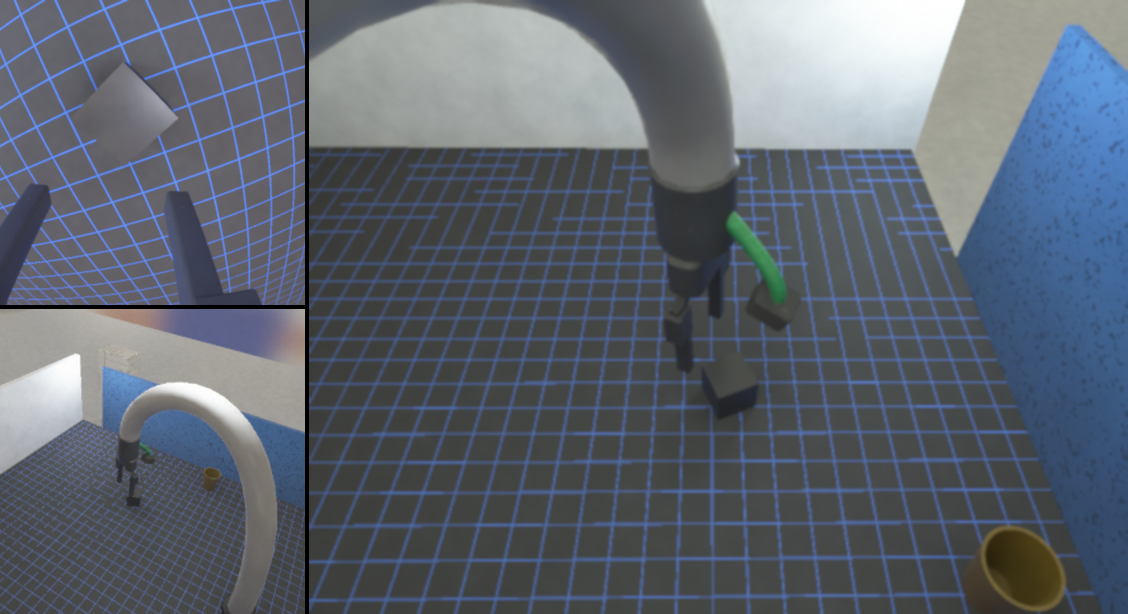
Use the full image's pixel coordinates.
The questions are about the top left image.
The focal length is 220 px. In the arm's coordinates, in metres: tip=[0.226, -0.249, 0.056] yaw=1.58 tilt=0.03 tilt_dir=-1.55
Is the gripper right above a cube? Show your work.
Cube: at (125, 114)
Going straight down, the gripper lands at: (119, 144)
Offset right in the picture ≈ 0.007 m
Offset up in the picture ≈ 0.038 m
Picture right, in the arm's axes = (cos(yaw), sin(yaw)) = (cos(1.58), sin(1.58)) = (-0.009, 1.000)
Picture up, in the arm's axes = (-sin(yaw), cos(yaw)) = (-1.000, -0.009)
Move = offset right × picture right + offset up × picture up = 0.007 × (-0.009, 1.000) + 0.038 × (-1.000, -0.009) = (-0.038, 0.007) m
New position = tip + move = (0.226, -0.249) + (-0.038, 0.007) = (0.188, -0.242) m
Length of the move = √((-0.038)² + 0.007²) = 0.039 m
Lined up (within 0.02 m)? 0.039 ≥ 0.02, so no
